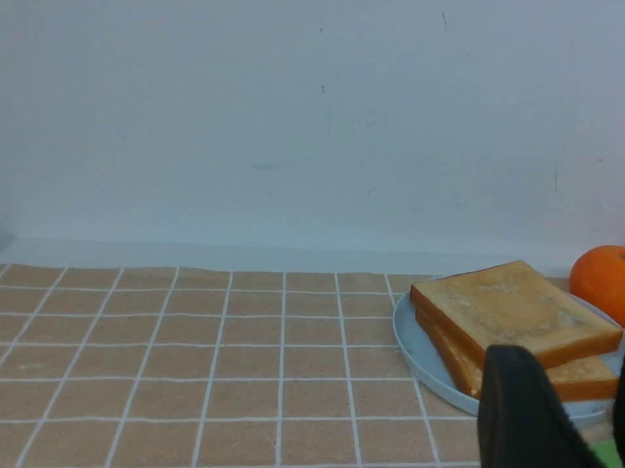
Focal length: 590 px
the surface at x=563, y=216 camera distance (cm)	58.5
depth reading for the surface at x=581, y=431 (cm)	37.3
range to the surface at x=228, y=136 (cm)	54.7
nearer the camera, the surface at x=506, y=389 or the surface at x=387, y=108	surface at x=506, y=389
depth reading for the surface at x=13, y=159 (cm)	55.8
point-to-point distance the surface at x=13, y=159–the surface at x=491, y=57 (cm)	44.1
